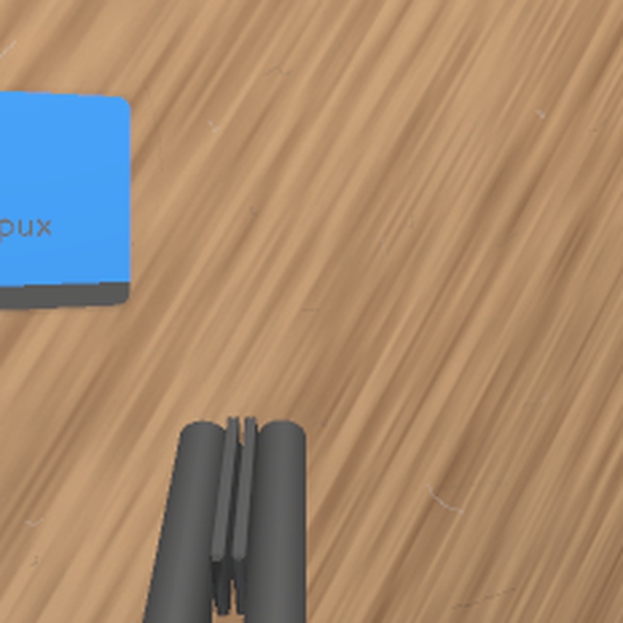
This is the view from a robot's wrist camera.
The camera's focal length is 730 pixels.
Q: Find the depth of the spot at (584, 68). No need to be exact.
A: 232 mm
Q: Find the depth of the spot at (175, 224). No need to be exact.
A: 195 mm
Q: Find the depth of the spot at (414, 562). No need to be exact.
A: 243 mm
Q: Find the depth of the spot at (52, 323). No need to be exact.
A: 189 mm
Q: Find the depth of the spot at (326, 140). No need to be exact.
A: 205 mm
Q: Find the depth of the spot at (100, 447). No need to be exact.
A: 200 mm
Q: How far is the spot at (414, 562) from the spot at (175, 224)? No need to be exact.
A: 131 mm
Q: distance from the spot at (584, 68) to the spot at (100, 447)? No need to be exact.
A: 188 mm
